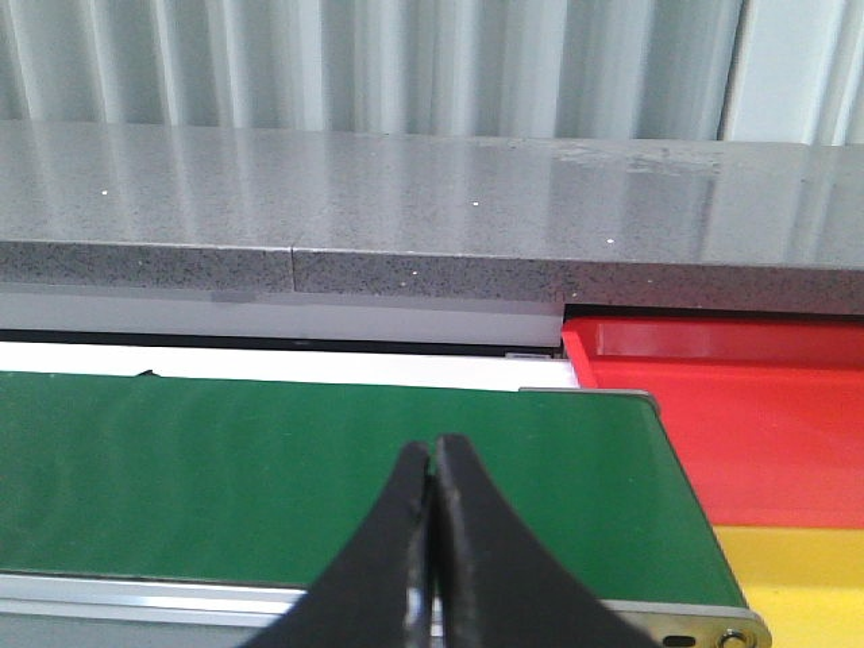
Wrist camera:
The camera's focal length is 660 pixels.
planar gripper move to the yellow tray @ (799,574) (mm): 182 right, then 172 down
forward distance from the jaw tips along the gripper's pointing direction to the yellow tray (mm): 172
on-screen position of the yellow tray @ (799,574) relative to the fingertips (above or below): below
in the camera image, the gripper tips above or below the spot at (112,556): above
